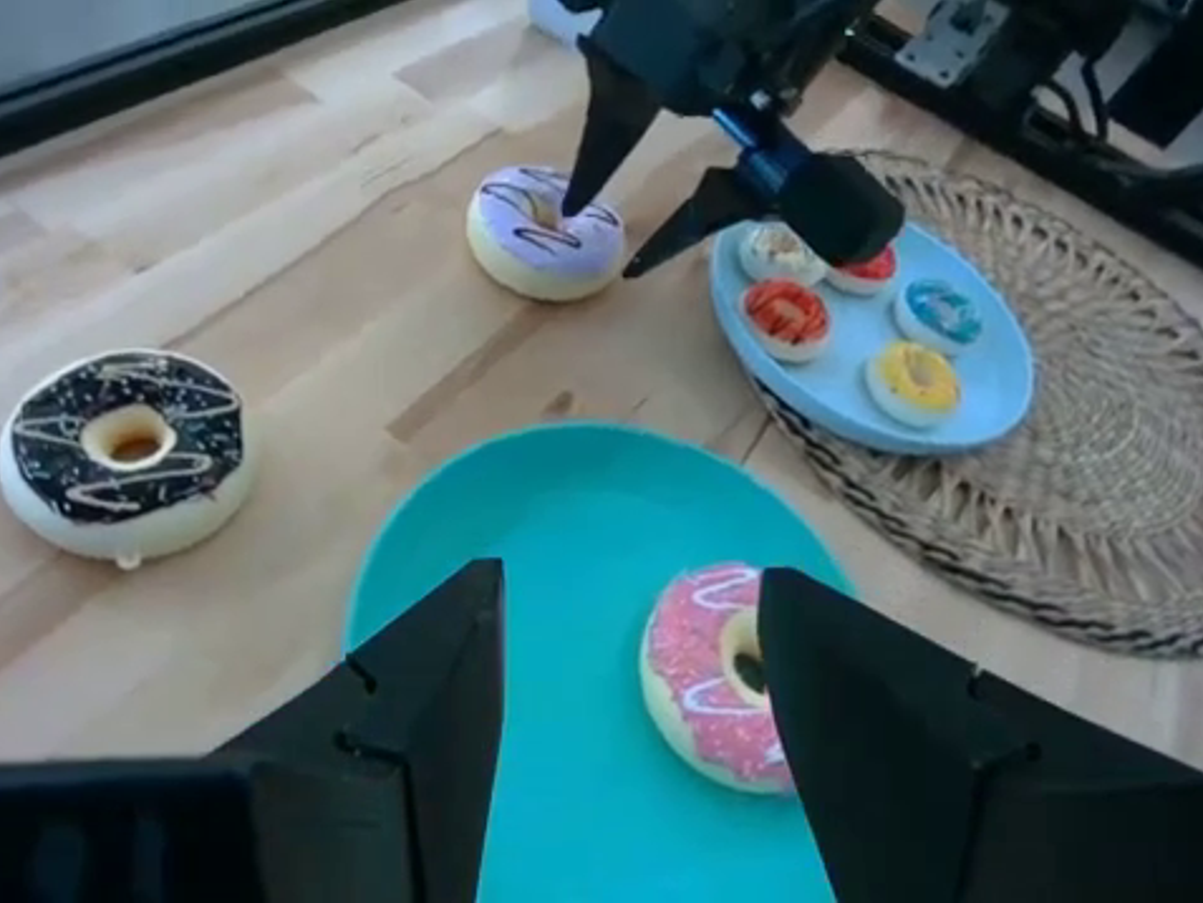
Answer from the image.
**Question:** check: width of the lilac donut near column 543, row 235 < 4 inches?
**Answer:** yep

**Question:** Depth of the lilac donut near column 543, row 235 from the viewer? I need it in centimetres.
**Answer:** 38.9 centimetres, roughly.

